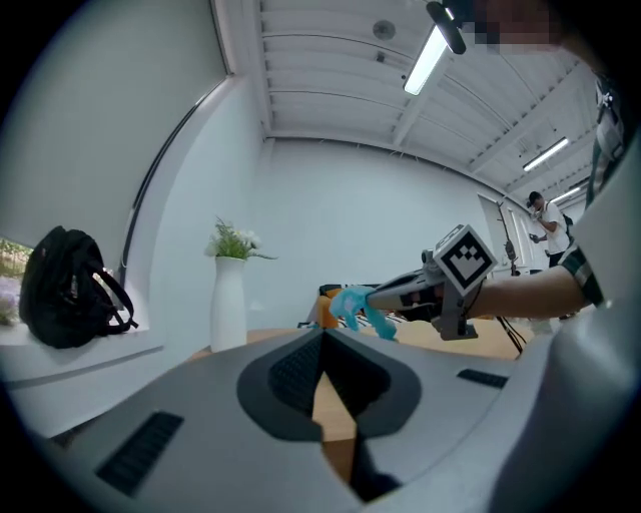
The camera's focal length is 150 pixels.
What depth does the camera see the spot at pixel [395, 205] at (metres)? Roughly is fine. Leave out the unit. -> 1.9
how far the spot at pixel [357, 230] from the spot at pixel [436, 175]
I need it in metres. Roughly is fine. Leave out the unit. -> 2.0
How much distance separates the camera from the spot at pixel [395, 164] (metres)? Roughly is fine. Leave out the unit. -> 2.0
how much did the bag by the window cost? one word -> Unknown
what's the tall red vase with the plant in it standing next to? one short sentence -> The vase is white, not red, and it stands by the white wall.
Tell which is farther away: the spot at pixel [357, 230] or the spot at [356, 303]. -> spot at pixel [357, 230]
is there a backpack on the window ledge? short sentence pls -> Yes, there's a backpack sitting on the ledge at the left.
